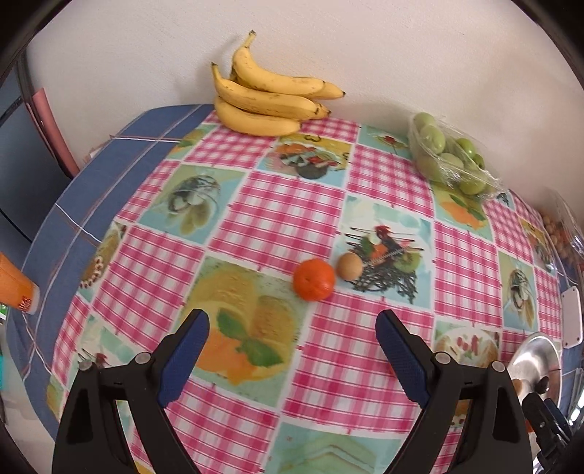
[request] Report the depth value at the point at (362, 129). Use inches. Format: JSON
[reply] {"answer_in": 13.7}
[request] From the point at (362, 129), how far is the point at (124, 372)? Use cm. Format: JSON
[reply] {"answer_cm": 43.8}
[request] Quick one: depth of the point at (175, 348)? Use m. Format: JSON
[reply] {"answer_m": 0.076}
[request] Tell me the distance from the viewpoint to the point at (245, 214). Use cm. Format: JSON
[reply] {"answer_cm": 24.9}
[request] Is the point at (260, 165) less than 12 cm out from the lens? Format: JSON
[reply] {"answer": false}
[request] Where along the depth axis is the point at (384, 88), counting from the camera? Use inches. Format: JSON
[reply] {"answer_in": 11.5}
